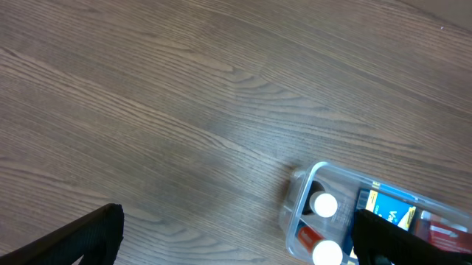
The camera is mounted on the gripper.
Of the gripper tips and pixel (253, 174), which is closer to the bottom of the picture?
The gripper tips are closer to the bottom edge than pixel (253, 174).
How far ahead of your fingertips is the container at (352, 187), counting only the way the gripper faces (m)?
Roughly 0.265 m.
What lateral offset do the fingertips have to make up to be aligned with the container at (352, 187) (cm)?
Estimate: 20.4 cm to the right.
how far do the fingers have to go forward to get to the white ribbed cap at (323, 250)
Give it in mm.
I'd say 112 mm.
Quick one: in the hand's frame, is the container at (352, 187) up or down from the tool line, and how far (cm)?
Move the gripper 19.9 cm down.
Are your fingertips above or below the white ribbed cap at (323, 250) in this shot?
In the shot, the fingertips are above the white ribbed cap at (323, 250).
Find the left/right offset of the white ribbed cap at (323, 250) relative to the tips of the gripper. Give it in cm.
9.8 cm to the right or so.
